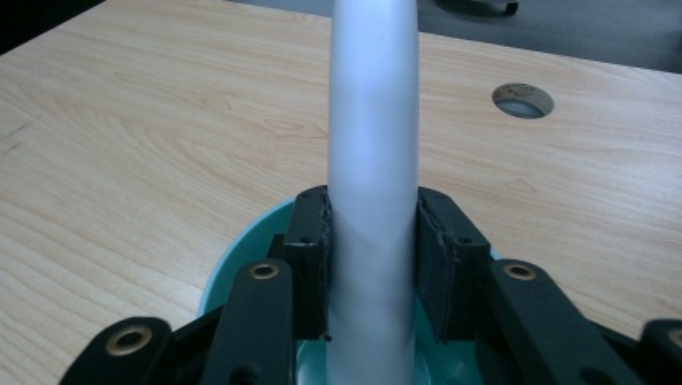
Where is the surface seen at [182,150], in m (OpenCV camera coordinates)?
(-0.128, -0.034, 0.282)

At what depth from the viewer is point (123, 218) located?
24.2 cm

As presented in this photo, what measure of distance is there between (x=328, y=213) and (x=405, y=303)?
0.031m

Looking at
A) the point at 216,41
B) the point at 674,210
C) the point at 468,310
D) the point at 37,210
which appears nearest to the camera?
the point at 468,310

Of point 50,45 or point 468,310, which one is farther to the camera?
point 50,45

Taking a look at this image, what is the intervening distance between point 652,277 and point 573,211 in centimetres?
5.3

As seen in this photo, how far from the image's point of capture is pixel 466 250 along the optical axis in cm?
7.1

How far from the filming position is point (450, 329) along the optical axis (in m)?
0.076

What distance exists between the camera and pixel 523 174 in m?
0.248

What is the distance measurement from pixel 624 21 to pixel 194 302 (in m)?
2.002

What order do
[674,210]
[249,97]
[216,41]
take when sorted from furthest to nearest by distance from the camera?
[216,41] > [249,97] > [674,210]

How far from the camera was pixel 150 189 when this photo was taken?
0.844ft

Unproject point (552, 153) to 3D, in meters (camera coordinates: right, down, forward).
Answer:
(0.157, -0.029, 0.259)

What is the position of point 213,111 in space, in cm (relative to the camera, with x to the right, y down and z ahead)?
(-11.4, -7.2, 31.2)

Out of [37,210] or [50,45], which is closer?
[37,210]

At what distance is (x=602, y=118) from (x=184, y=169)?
0.333m

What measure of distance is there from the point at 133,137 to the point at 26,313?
15.0 centimetres

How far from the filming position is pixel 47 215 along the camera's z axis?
24.8 cm

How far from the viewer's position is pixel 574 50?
1379 mm

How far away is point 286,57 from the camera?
0.363 metres

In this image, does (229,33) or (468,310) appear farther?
(229,33)

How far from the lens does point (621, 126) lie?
0.274 metres

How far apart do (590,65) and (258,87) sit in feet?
1.027
